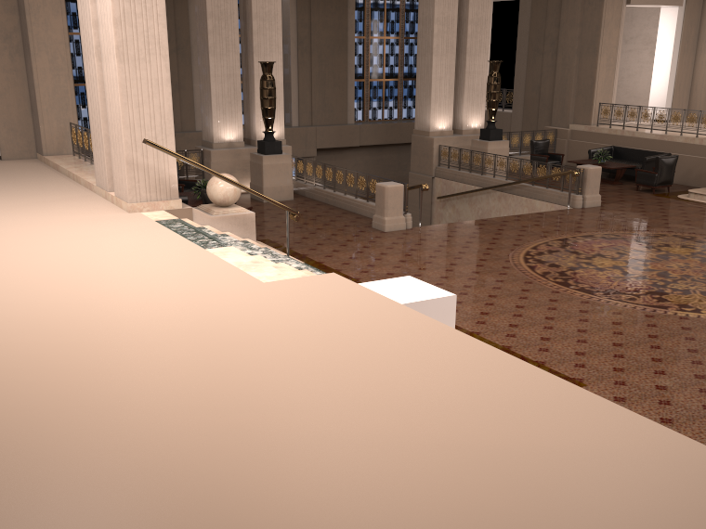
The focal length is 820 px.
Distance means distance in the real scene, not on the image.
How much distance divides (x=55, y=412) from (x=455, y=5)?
17868 mm

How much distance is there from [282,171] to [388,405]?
1289cm

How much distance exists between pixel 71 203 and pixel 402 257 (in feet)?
16.2

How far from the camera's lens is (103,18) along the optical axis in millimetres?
10885

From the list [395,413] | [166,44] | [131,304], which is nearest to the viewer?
[395,413]

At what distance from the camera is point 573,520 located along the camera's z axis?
379cm

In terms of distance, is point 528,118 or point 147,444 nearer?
point 147,444

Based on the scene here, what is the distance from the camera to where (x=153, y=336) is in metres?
6.31

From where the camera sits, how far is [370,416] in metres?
4.91

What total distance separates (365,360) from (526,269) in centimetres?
689

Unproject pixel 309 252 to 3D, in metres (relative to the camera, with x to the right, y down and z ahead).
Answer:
(-0.69, -0.17, 13.13)

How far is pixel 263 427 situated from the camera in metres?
4.75

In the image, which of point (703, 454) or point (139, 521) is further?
point (703, 454)

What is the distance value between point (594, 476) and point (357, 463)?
1250 mm

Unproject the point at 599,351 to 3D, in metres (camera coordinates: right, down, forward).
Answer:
(2.67, 0.94, 8.82)

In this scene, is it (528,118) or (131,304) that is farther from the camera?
(528,118)

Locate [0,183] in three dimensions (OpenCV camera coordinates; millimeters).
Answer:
(-5724, -1303, 13523)

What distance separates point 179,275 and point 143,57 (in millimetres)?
4029

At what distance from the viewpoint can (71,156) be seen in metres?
15.9

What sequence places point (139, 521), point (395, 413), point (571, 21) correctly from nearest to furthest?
point (139, 521), point (395, 413), point (571, 21)

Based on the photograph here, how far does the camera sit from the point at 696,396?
763 centimetres

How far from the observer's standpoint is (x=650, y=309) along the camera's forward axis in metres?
10.3

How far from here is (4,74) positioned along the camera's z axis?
52.3ft
